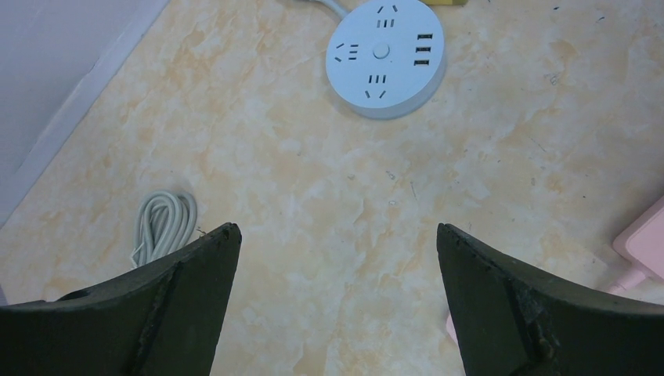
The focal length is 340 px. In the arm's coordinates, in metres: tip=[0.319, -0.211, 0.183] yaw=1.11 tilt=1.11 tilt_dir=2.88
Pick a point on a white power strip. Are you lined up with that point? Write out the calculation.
White power strip: pixel (386, 47)
Spot straight below the gripper: (409, 244)
Error right in the picture ≈ -0.005 m
Error up in the picture ≈ 0.170 m
Picture right, in the arm's axes = (cos(yaw), sin(yaw)) = (cos(1.11), sin(1.11)) = (0.445, 0.896)
Picture up, in the arm's axes = (-sin(yaw), cos(yaw)) = (-0.896, 0.445)
Move = error right × picture right + error up × picture up = -0.005 × (0.445, 0.896) + 0.170 × (-0.896, 0.445) = (-0.155, 0.071) m
Target = tip + move = (0.319, -0.211) + (-0.155, 0.071) = (0.164, -0.140) m
Distance to move = √((-0.155)² + 0.071²) = 0.170 m
Lined up (within 0.02 m)? 0.170 ≥ 0.02, so no
